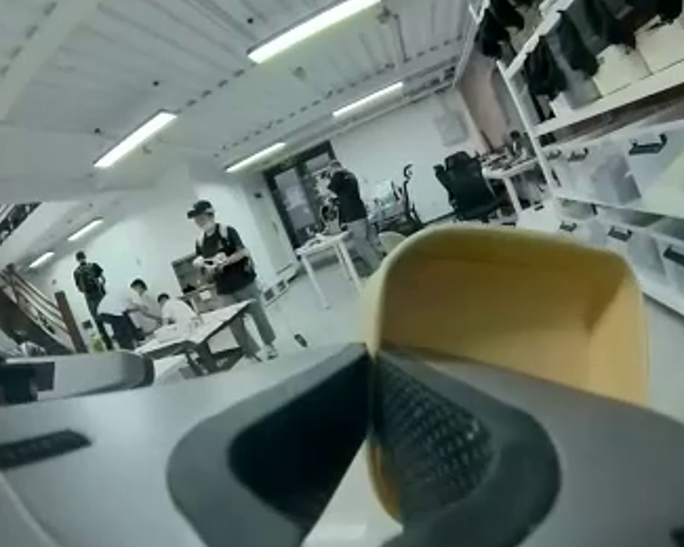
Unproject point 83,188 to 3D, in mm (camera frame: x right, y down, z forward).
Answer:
(-3770, -1002, 3826)

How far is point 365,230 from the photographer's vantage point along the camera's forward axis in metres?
3.80

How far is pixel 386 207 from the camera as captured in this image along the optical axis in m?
4.83

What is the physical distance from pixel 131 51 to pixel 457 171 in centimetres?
369.3

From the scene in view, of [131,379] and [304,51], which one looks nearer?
[131,379]

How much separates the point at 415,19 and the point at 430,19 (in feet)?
0.83

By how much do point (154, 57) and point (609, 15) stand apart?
3168mm

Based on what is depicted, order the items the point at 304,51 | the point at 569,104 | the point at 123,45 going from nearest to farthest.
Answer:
the point at 569,104
the point at 123,45
the point at 304,51

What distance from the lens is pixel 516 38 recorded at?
4.240 ft

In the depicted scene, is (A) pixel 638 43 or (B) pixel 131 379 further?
(A) pixel 638 43

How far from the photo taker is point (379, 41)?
3.25 metres

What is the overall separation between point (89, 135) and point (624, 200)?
14.938 ft

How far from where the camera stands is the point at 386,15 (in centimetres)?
215.5

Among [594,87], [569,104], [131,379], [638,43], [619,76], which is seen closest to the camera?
[131,379]

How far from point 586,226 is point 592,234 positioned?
7.1 cm

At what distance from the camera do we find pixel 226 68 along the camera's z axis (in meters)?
2.75

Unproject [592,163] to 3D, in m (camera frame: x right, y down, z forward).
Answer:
(1.002, -0.389, 0.987)

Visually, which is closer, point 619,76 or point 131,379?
point 131,379

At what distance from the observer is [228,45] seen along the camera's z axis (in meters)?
2.39

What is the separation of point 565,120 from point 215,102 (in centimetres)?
372.7

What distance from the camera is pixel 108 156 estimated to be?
2791 millimetres

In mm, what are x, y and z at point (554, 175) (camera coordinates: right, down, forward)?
(1398, -580, 1740)

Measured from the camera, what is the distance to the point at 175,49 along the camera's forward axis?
2155mm
